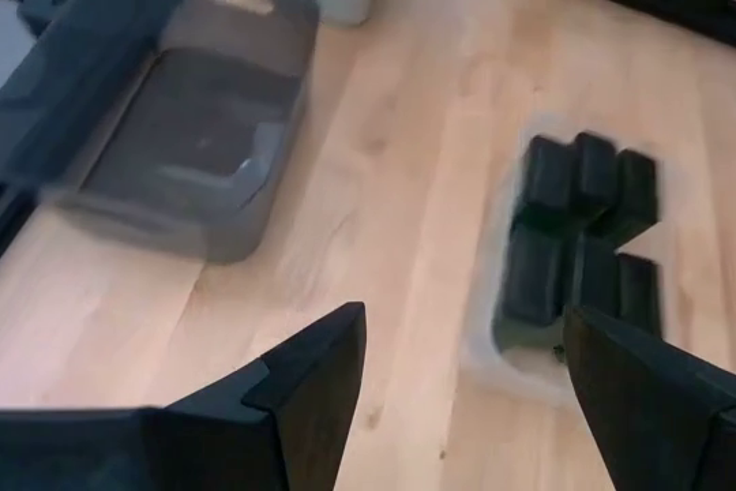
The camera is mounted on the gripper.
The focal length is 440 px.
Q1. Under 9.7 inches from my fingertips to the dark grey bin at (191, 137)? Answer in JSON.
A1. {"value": false}

